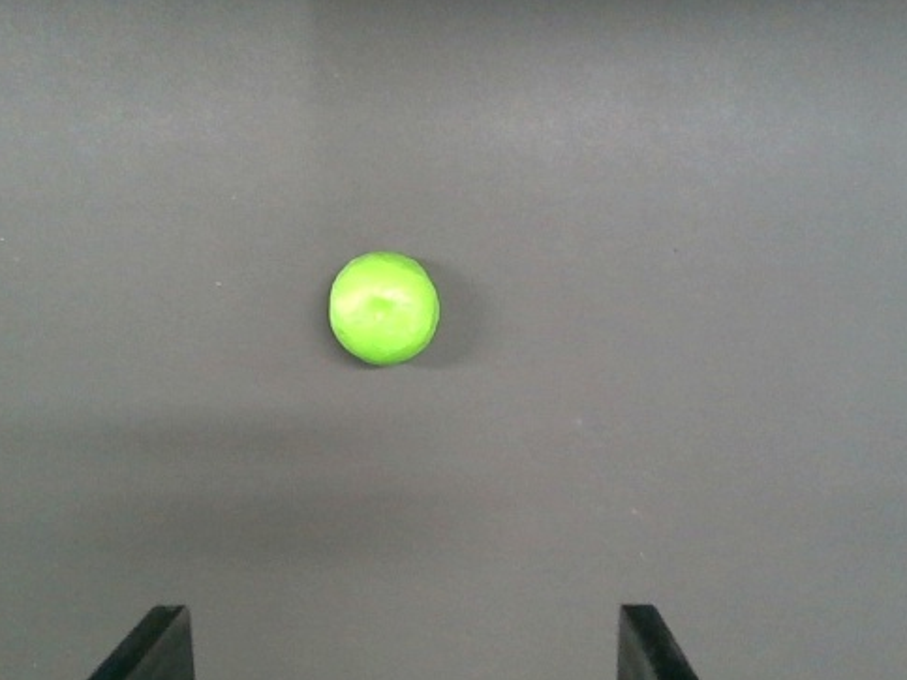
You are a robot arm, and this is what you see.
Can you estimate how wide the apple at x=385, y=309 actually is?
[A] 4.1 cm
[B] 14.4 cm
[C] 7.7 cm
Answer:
C
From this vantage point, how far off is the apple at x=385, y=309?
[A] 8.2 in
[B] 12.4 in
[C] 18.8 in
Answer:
C
